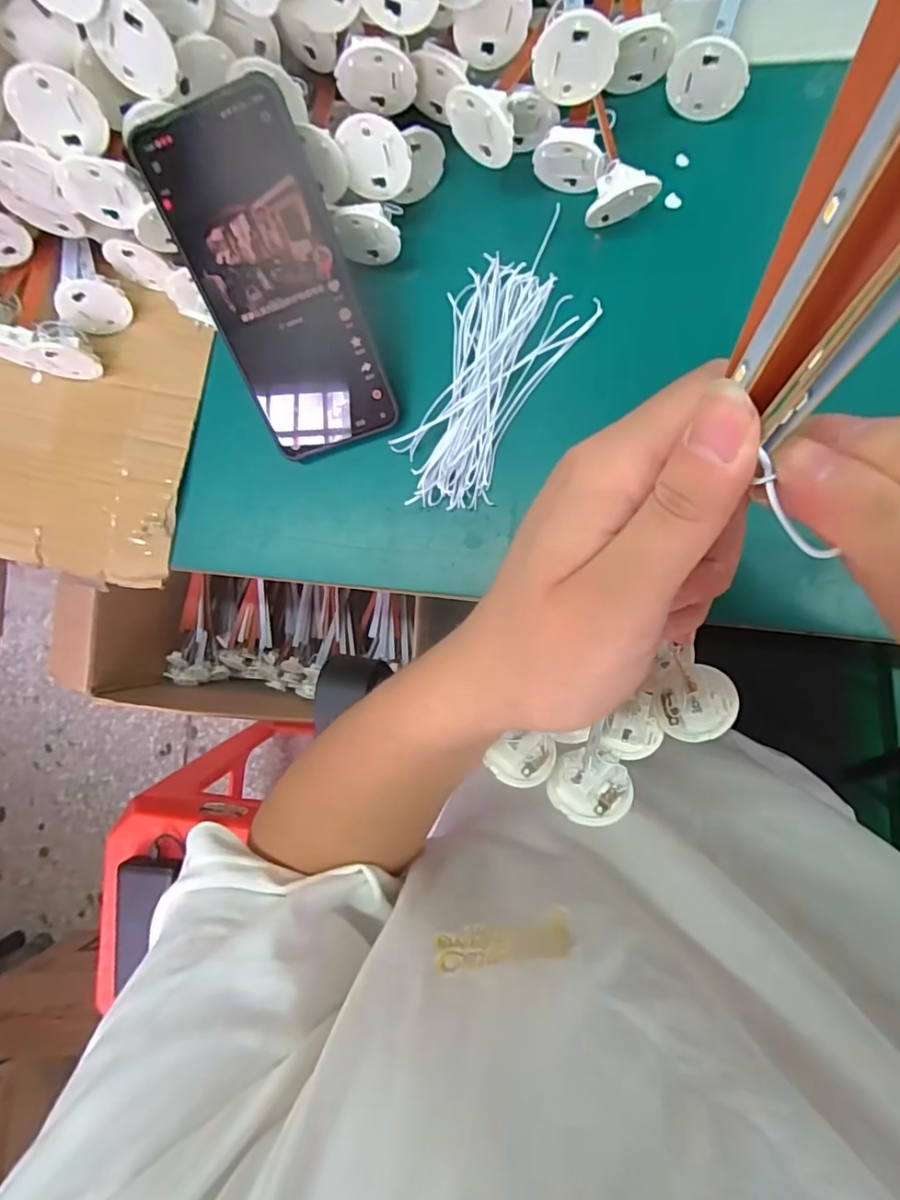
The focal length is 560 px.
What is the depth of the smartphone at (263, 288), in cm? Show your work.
Opposite edges: (194, 98), (349, 441)
Actual size across the view ≈ 19.9 cm
Size in the image = √((349 - 194)² + (441 - 98)²) = 376 px
Depth = focal length × actual size / size in the image = 560 × 19.9 / 376 = 29.6 cm
